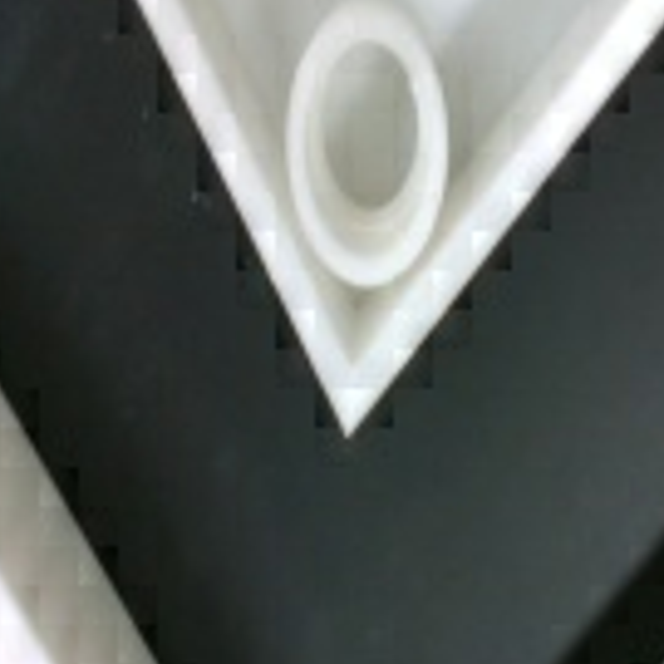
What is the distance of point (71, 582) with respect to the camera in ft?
0.628

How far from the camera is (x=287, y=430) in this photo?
194 mm

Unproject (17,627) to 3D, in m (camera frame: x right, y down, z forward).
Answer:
(-0.069, 0.037, 0.178)

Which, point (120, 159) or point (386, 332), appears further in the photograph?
point (120, 159)

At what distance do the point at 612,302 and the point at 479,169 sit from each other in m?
0.043

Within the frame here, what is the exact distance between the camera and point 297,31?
0.584 feet

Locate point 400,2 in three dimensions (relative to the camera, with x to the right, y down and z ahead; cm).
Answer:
(1.6, -4.2, 17.6)

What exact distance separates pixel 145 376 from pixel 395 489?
2.50 inches

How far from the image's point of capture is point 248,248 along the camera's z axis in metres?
0.187

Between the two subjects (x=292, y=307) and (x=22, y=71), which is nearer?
(x=292, y=307)

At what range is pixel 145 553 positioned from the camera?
202 mm

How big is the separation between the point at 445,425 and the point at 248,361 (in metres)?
0.049

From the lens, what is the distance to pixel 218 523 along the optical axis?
200 mm

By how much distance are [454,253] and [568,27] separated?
0.045 m

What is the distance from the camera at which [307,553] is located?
0.200 meters

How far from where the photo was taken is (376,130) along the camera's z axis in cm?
18.0

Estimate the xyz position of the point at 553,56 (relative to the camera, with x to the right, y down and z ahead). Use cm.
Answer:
(5.0, -3.5, 17.1)

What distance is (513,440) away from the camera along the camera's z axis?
0.192 meters

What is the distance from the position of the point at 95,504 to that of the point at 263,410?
0.145 feet

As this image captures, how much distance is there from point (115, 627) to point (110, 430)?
27 mm

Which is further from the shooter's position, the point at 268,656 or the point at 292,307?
the point at 268,656
